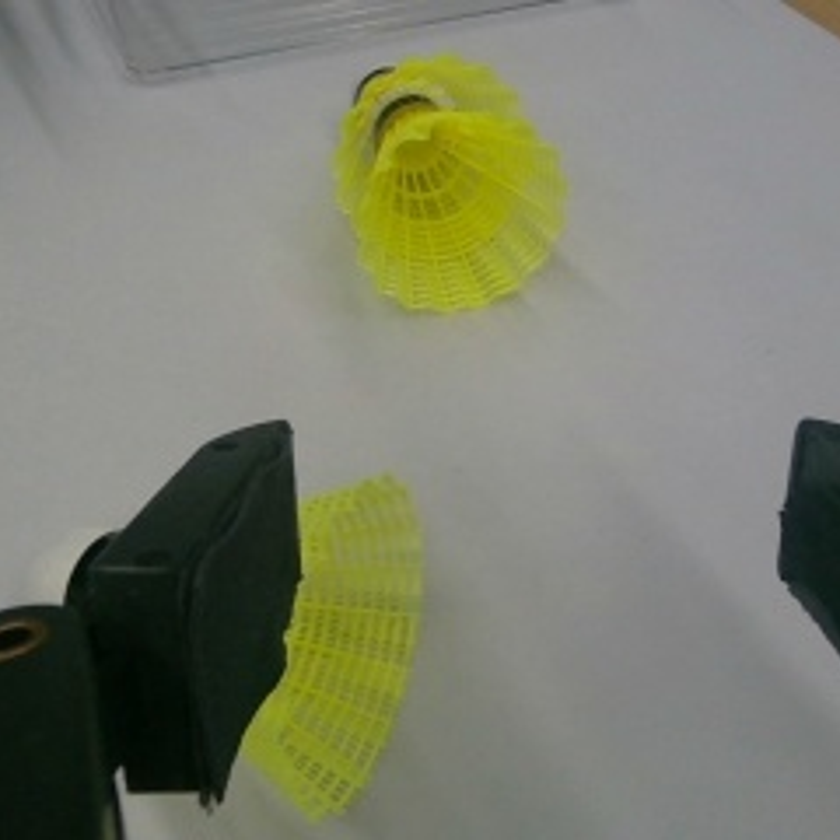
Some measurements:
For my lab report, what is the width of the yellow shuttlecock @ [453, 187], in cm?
Approx. 6.3 cm.
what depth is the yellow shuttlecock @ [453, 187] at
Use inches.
Approx. 9.9 in.
